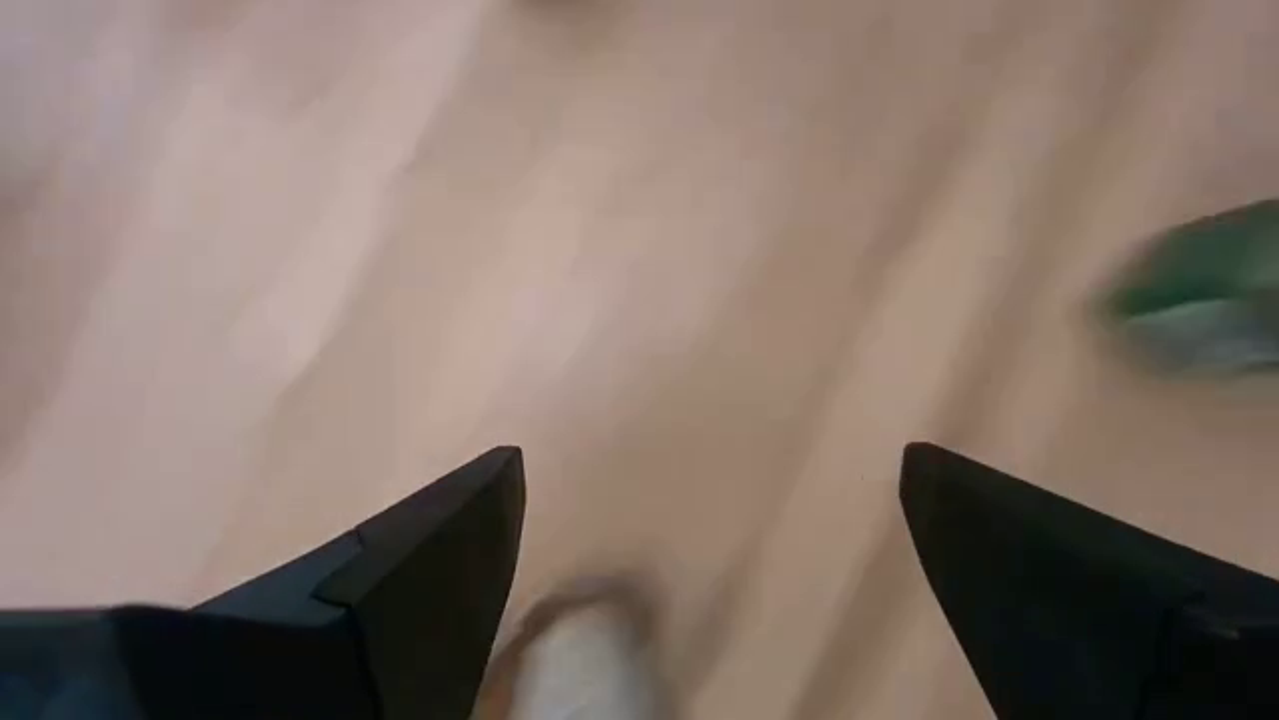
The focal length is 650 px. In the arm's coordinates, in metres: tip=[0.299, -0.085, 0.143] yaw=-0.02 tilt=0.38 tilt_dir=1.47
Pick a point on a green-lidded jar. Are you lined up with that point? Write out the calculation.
Green-lidded jar: pixel (1192, 301)
Where the gripper would land: (659, 424)
Offset right in the image ~ 0.175 m
Offset up in the image ~ 0.044 m
Image right, in the arm's axes = (cos(yaw), sin(yaw)) = (cos(-0.02), sin(-0.02)) = (1.000, -0.020)
Image up, in the arm's axes = (-sin(yaw), cos(yaw)) = (0.020, 1.000)
Move = offset right * image right + offset up * image up = 0.175 * (1.000, -0.020) + 0.044 * (0.020, 1.000) = (0.176, 0.040) m
Goal = tip + move = (0.299, -0.085) + (0.176, 0.040) = (0.475, -0.045) m
Length of the move = sqrt(0.176**2 + 0.040**2) = 0.180 m
Lined up (within 0.02 m)? 0.180 >= 0.02, so no
